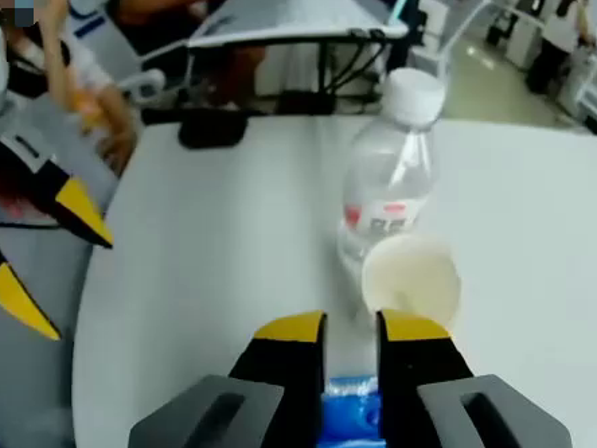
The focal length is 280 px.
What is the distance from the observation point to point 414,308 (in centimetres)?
16.7

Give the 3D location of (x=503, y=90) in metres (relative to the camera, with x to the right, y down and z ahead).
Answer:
(2.036, -1.297, 2.077)

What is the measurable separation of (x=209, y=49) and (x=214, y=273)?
0.797 ft

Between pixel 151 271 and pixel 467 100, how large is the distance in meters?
2.497

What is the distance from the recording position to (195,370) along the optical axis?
203mm

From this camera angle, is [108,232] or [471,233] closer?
[108,232]

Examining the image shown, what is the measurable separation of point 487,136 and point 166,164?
0.491 metres

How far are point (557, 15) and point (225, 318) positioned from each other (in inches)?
137.62

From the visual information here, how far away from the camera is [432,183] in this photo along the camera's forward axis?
0.541 feet

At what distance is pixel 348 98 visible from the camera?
1736 mm

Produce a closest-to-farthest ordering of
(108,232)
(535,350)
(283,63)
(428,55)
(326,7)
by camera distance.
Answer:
(108,232)
(535,350)
(326,7)
(428,55)
(283,63)

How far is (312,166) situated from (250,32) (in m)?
0.174

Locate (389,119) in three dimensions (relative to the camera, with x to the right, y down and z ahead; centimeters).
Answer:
(4.8, -5.6, 14.0)

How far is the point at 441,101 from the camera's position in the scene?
0.123 m

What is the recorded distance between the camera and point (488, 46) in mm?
2638

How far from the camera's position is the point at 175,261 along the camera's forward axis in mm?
262

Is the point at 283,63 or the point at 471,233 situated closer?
the point at 471,233

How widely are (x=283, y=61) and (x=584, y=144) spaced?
177.8 centimetres

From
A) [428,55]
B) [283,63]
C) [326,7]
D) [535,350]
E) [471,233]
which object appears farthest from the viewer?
[283,63]

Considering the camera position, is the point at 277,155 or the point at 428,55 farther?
the point at 428,55

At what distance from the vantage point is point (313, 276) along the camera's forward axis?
9.98 inches

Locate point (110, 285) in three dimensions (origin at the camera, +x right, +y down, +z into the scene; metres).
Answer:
(-0.194, 0.069, 0.242)

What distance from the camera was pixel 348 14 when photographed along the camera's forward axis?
28.7cm
